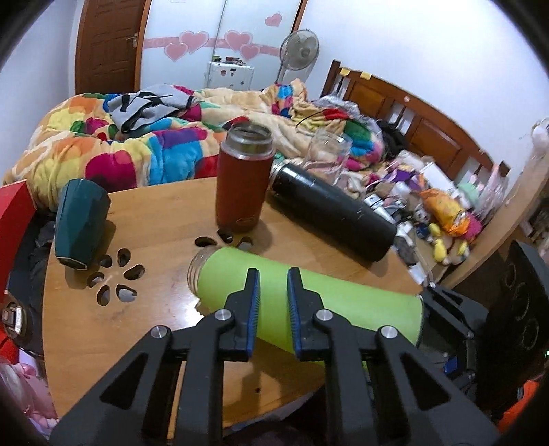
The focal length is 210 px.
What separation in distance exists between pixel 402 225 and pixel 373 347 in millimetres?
681

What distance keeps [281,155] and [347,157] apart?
371mm

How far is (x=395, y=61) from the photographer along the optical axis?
2.988ft

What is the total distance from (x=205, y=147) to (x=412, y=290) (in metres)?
0.539

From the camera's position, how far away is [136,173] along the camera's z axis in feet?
1.313

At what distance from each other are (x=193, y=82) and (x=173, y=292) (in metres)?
2.130

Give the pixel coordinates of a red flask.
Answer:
(242, 178)

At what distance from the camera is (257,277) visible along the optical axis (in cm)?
12.0

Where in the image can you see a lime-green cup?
[354,305]

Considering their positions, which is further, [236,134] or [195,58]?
[195,58]

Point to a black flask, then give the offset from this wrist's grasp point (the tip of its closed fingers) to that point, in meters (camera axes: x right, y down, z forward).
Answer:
(333, 213), offset (0.079, -0.047, 0.143)

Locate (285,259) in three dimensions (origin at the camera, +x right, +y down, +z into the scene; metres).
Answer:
(0.014, 0.045, 0.254)

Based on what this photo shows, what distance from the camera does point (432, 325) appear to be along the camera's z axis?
0.127 meters

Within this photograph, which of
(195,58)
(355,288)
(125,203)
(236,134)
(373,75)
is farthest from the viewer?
(195,58)

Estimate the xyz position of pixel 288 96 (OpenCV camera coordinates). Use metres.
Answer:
(0.067, -0.601, 0.882)

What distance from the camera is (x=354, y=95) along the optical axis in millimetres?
1271

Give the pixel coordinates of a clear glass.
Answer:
[328, 151]

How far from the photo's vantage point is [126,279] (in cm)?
18.0

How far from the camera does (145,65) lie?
4.079ft

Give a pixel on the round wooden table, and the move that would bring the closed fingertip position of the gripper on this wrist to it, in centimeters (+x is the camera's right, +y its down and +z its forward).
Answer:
[144, 326], offset (-12.2, 6.3, 2.2)

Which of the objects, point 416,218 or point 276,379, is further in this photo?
point 416,218

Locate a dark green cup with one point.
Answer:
[81, 223]

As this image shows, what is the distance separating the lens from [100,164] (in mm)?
342
